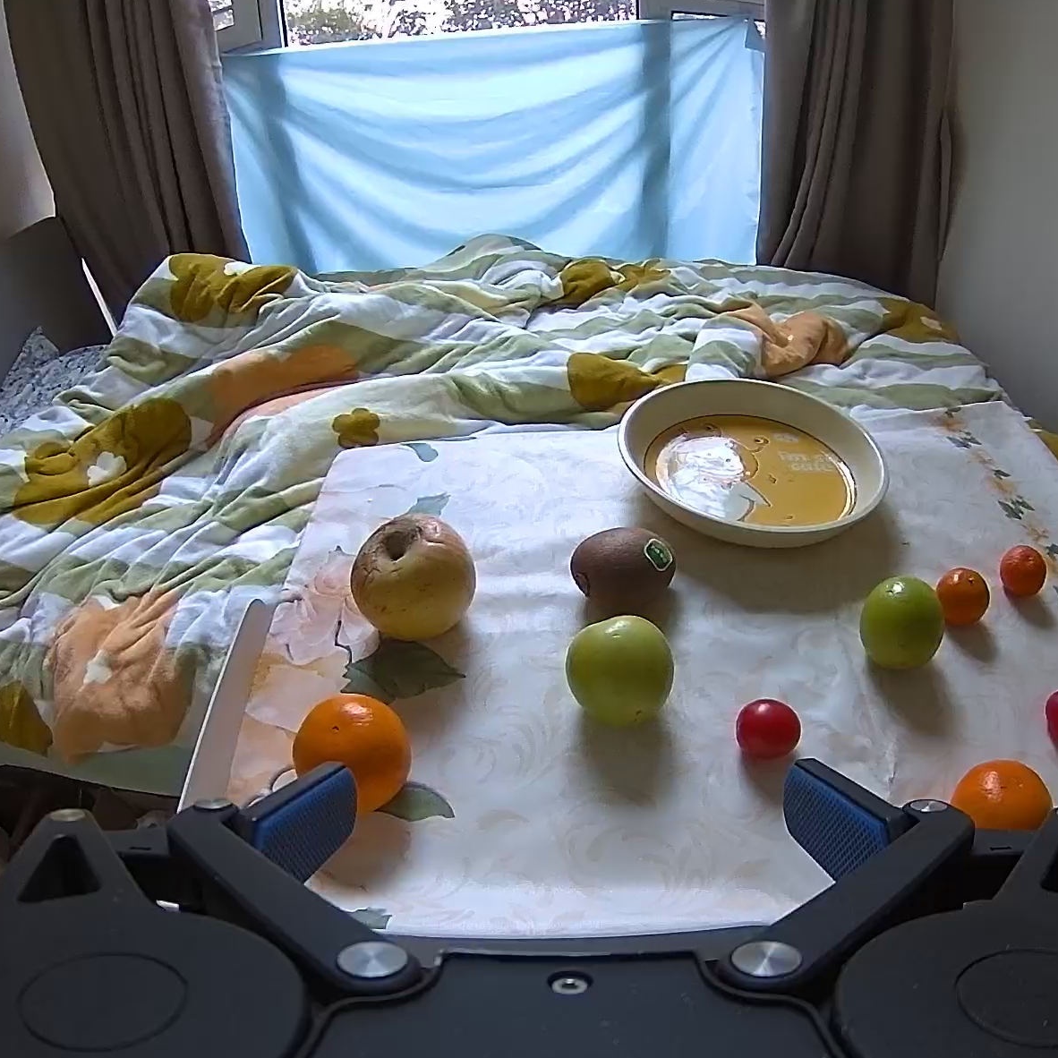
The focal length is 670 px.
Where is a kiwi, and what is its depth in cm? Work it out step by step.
Position in the image: (621, 569)
Opposite edges: (590, 599), (654, 535)
Apparent span = sqrt((654 - 590)^2 + (599 - 535)^2) = 91 px
True span: about 5.2 cm
Distance = focal length * true span / apparent span = 670 * 5.2 / 91 = 38.3 cm
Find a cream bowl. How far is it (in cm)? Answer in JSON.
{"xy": [666, 408], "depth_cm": 51.2}
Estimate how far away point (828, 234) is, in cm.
131.4
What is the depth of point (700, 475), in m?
0.476
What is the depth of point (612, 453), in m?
0.509
